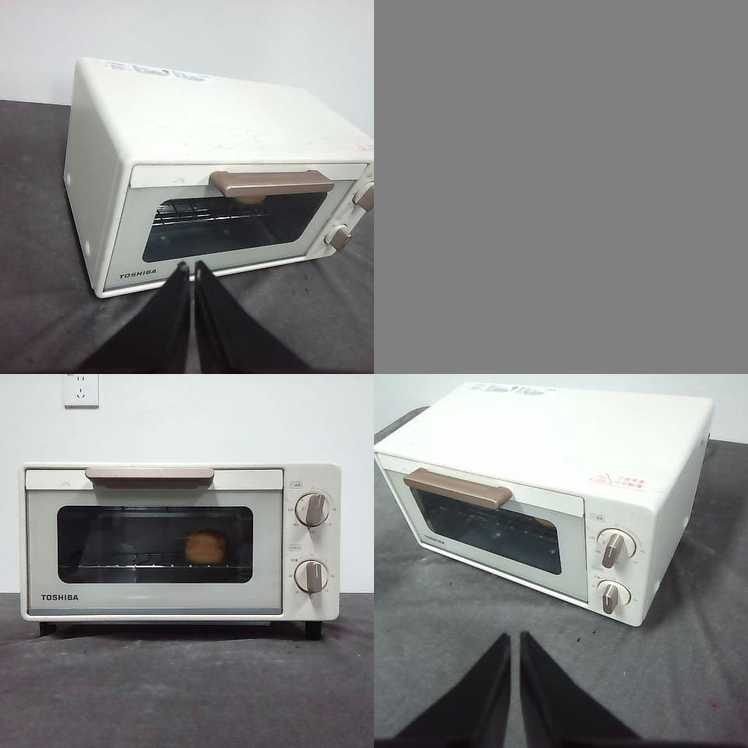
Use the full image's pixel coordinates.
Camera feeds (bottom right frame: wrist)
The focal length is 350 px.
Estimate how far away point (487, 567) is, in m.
0.52
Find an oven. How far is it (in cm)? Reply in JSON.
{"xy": [554, 476], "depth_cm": 33.5}
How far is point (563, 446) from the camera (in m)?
0.37
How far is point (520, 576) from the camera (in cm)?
48.0
